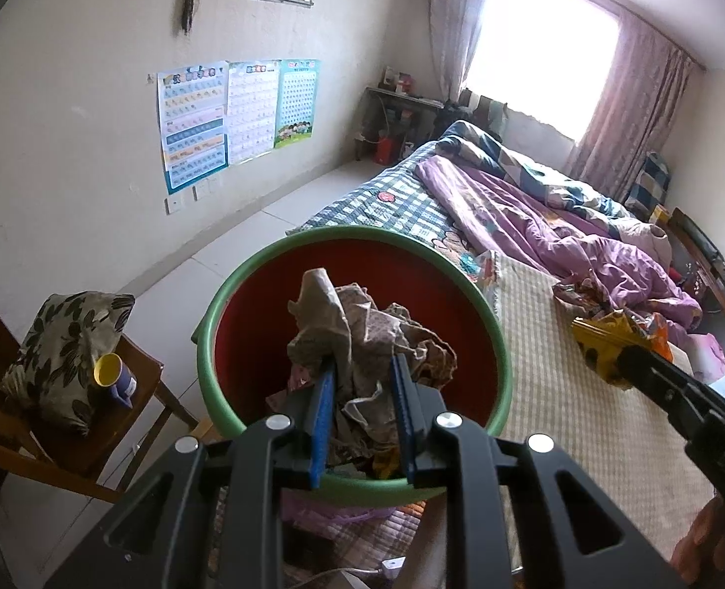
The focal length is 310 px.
[INFO] measured depth of the surface at 453,102 (centimeters): 221
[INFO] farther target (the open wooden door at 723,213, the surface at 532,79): Not in frame
[INFO] bin position in the image: 495,333
